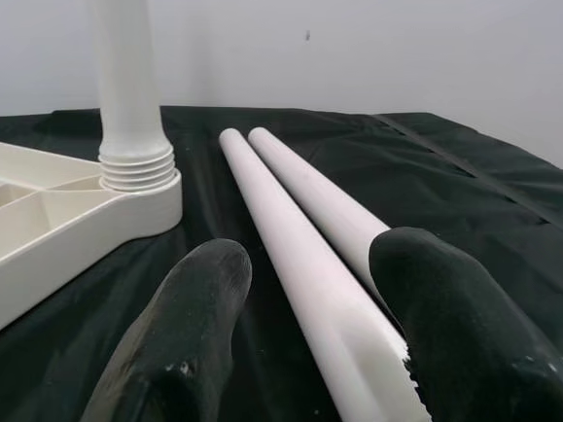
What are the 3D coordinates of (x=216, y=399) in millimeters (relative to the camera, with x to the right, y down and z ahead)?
(-11, 32, 66)

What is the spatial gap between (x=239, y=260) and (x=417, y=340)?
0.043m

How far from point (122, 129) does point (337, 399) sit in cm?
18.7

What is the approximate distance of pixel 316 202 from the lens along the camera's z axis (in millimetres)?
242

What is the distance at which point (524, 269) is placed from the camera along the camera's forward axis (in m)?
0.227

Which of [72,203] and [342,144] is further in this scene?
[342,144]

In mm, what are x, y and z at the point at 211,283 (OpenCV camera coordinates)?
(-13, 13, 73)

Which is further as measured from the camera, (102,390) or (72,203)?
(72,203)

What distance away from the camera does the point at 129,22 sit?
209 millimetres

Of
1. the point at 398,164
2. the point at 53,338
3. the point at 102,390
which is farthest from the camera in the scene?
the point at 398,164

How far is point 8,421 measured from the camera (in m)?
0.138

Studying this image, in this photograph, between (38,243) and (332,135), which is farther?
(332,135)

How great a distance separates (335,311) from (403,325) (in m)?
0.062

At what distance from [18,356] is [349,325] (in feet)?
0.460

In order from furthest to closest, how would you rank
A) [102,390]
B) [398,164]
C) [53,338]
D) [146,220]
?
1. [398,164]
2. [146,220]
3. [53,338]
4. [102,390]

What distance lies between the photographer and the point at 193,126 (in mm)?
448

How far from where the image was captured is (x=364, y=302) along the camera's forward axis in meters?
0.149

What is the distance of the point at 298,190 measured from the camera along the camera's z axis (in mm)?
264

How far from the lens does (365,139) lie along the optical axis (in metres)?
0.442

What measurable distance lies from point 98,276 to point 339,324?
0.143 meters

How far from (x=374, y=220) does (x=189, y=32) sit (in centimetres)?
35.5

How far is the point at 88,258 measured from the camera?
21.8cm

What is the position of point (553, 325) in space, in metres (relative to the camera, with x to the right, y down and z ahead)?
(0.131, 0.055, 0.188)
